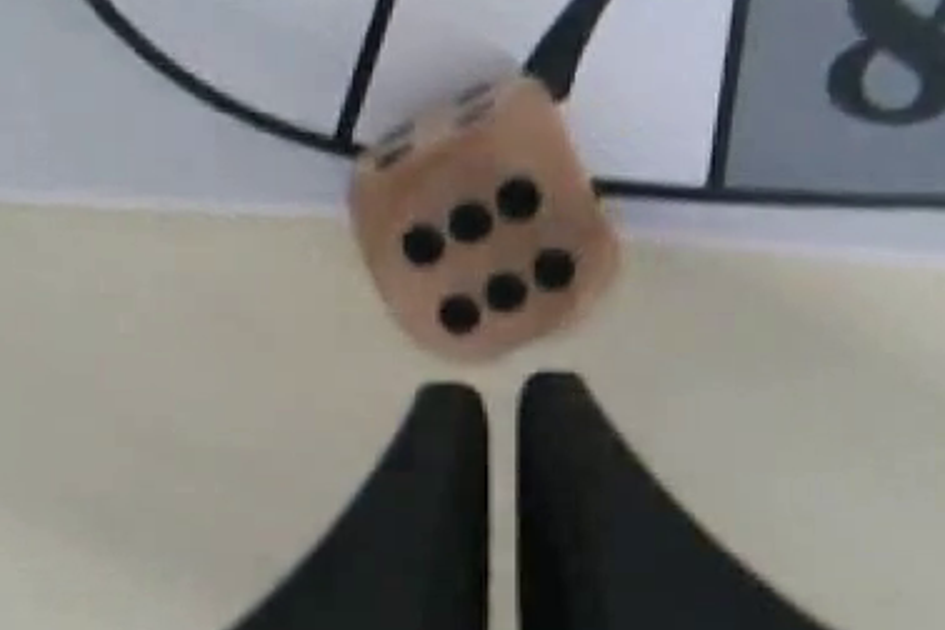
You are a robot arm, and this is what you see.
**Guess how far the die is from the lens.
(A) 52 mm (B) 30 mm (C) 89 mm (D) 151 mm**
(D) 151 mm

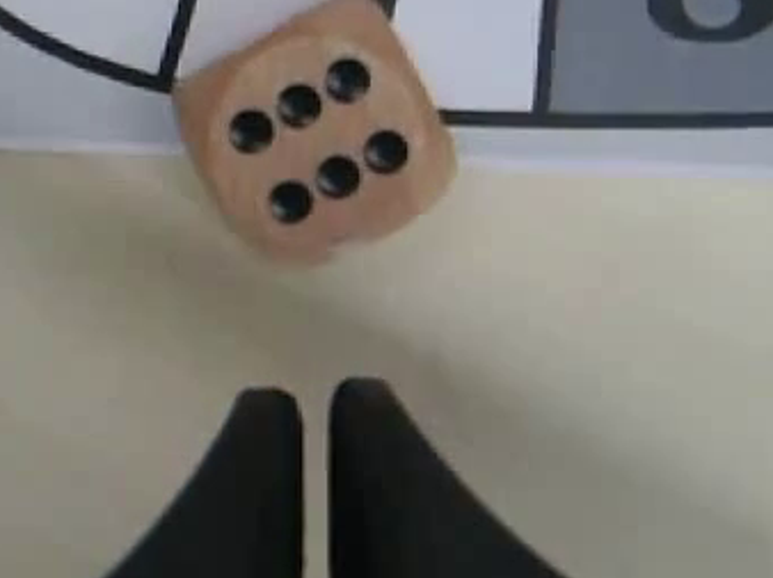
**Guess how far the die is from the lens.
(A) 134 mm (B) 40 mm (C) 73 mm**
(A) 134 mm

